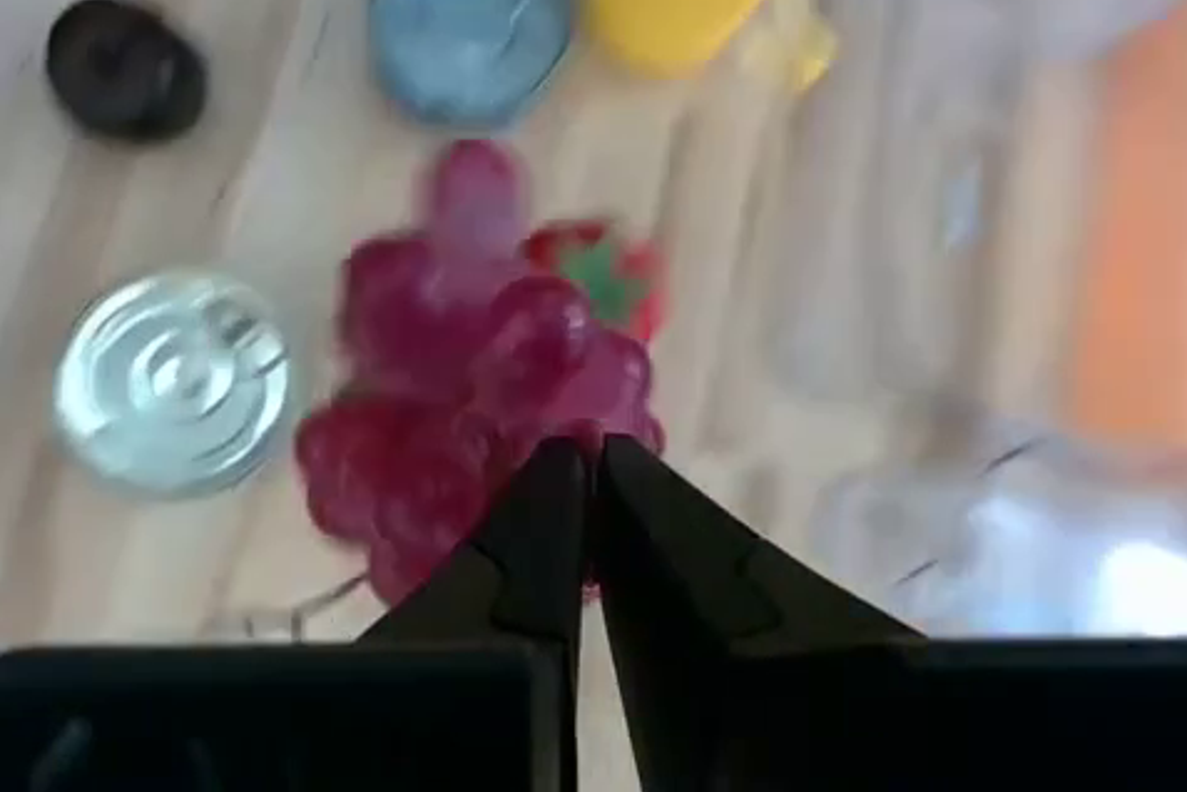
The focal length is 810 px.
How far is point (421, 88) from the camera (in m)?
0.330
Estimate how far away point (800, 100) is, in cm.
39.3
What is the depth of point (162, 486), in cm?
28.5
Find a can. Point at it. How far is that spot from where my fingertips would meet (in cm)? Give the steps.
Where the fingertips would meet: pixel (605, 480), depth ~ 10.9 cm
Can: pixel (172, 377), depth ~ 29.0 cm
Forward = object depth - fingertip depth = 29.0 - 10.9 = 18.1 cm
Right of the fingertips ~ -13.7 cm
Down from the fingertips ~ -0.6 cm
Straight-line distance = sqrt(forward**2 + right**2 + down**2) = sqrt(18.1**2 + (-13.7)**2 + (-0.6)**2) = 22.7 cm
